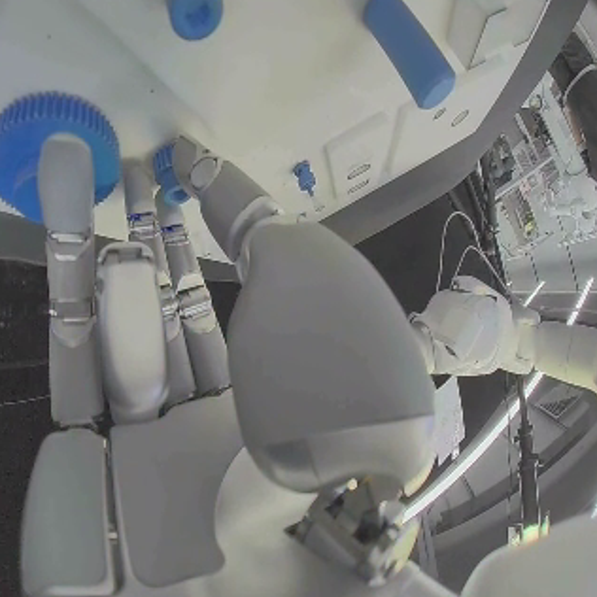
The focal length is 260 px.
> depth of the blue peg at pixel column 195, row 0
Use centimetres. Just the number.
4
> Tell me the distance between the blue gear at pixel column 23, row 135 and the blue rod at pixel column 407, row 46. Use centimetres. Just the number.
14
> Is point column 365, row 59 out past 4 centimeters from the camera? Reply YES or NO.
YES
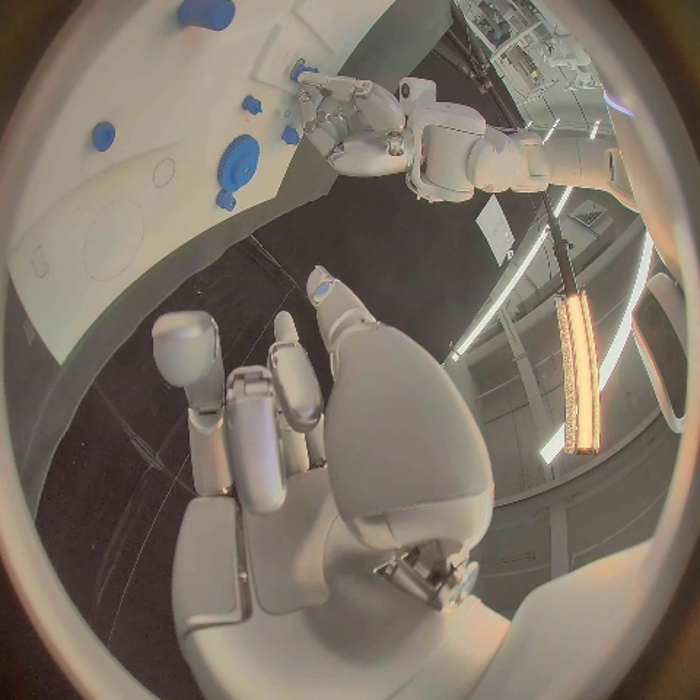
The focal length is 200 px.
> depth of point column 409, row 236
Use centimetres. Just the number.
95
> Tell me the distance between point column 470, row 277 and point column 492, row 446. Use centimetres. Just the number.
217
> Is point column 350, row 273 out past 80 centimeters from the camera? Reply YES or NO.
YES
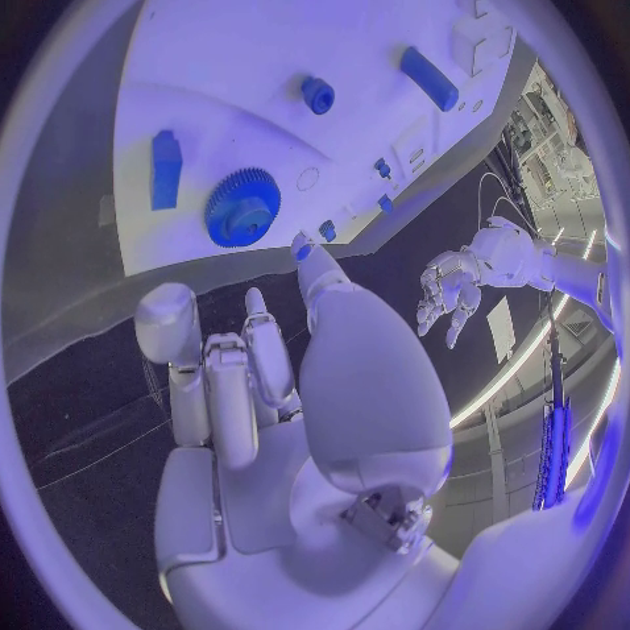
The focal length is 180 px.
> depth of point column 384, row 140
Use centimetres. Just the number.
14
> Tell me the distance between point column 402, row 128 and the gear at pixel column 241, row 206. Use centimetres. Just the number.
18
> Is point column 294, row 302 out past 70 centimeters from the camera? Reply YES or NO.
YES
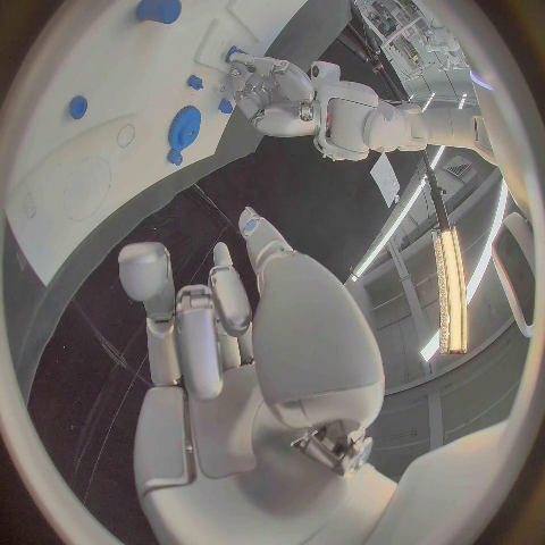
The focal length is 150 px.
> depth of point column 403, row 308
Use centimetres. Just the number.
196
> Tell me the distance between point column 196, row 233 and the round blue knob at pixel column 181, row 126. Use centimetres. Just the number.
73
> Is the round blue knob at pixel column 181, row 126 out past 10 centimeters from the camera? Reply YES or NO.
YES
